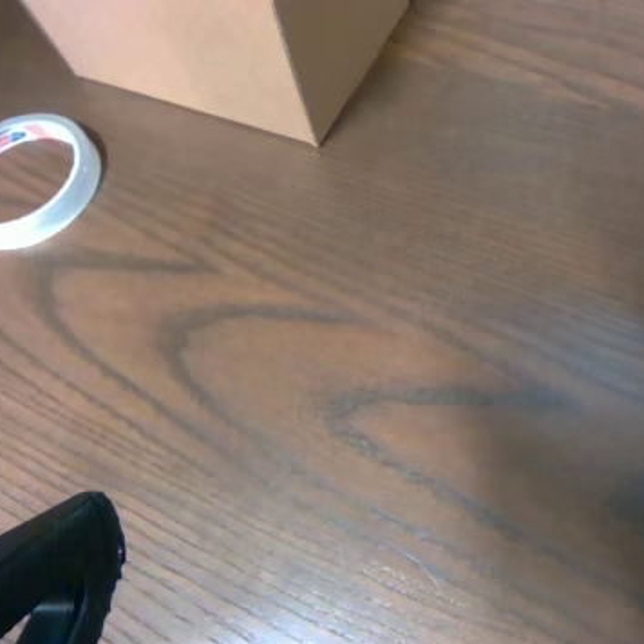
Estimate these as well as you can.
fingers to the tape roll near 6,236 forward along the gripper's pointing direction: 248 mm
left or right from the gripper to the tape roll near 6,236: left
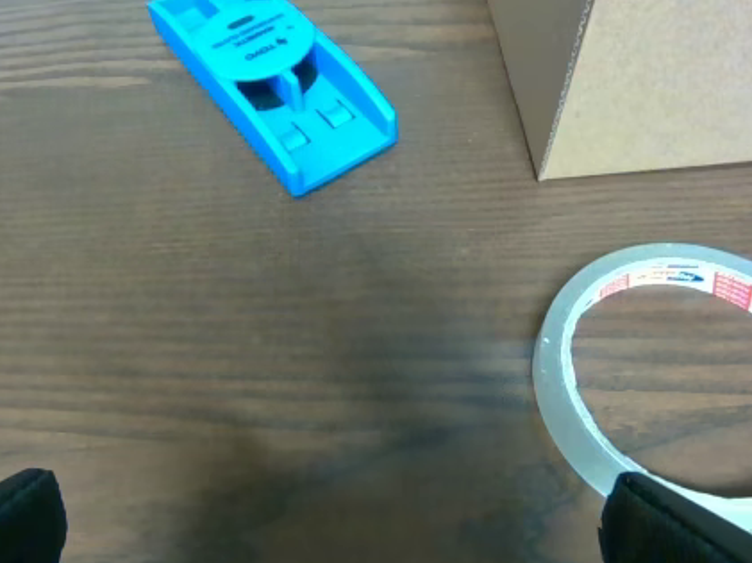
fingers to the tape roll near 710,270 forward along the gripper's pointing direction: 106 mm
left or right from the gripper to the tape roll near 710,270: right
